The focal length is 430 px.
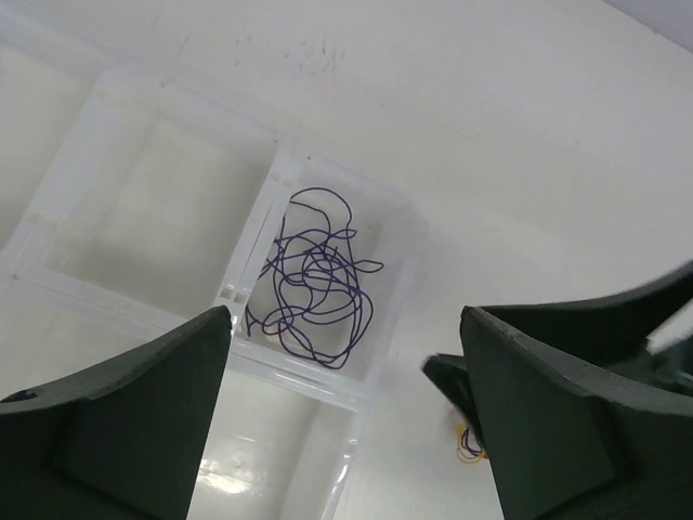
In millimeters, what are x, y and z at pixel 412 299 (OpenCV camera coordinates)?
(64, 29, 413)

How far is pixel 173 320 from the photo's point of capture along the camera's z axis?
274 mm

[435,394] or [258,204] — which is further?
[435,394]

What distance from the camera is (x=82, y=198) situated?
0.894 feet

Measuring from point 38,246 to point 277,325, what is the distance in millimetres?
181

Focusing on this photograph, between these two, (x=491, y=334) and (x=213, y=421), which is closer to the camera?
(x=491, y=334)

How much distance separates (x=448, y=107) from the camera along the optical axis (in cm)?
44.4

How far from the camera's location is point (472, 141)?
17.72 inches

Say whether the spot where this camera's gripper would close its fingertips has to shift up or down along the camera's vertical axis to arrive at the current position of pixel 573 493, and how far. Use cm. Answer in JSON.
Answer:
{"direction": "down", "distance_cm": 2.3}

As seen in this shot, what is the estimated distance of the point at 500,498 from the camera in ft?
0.37

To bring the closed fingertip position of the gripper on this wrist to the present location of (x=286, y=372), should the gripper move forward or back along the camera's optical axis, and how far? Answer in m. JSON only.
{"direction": "forward", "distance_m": 0.144}

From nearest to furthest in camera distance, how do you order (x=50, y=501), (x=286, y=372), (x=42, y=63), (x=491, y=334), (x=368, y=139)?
1. (x=50, y=501)
2. (x=491, y=334)
3. (x=286, y=372)
4. (x=42, y=63)
5. (x=368, y=139)

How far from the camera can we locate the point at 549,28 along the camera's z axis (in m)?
0.50

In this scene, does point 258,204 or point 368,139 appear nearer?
point 258,204

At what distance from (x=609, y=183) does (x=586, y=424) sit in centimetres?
53.5

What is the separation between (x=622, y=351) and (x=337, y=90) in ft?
1.07

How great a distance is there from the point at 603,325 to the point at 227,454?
29.2cm

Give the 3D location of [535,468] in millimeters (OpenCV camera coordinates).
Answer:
(41, 43, 91)

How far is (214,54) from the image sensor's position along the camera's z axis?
14.78 inches

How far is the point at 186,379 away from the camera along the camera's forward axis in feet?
0.36

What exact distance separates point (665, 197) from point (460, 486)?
447 millimetres

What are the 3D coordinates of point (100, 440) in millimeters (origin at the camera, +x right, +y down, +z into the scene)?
(-42, 29, 73)

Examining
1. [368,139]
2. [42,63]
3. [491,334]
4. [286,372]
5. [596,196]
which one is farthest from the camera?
[596,196]

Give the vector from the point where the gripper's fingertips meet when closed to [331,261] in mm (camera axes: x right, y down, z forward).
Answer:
(-11, -25, 239)

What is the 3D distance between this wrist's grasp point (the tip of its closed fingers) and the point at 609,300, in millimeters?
149

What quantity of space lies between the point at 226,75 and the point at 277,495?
367 mm

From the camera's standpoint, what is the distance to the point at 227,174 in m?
0.37
